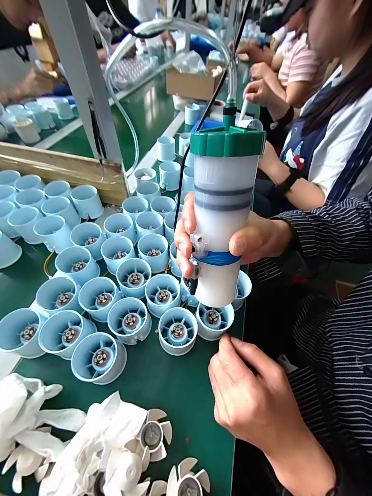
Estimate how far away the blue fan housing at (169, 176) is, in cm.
48.6
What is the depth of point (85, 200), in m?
0.391
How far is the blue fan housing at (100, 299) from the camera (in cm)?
29.1
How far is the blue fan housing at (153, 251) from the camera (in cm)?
34.3
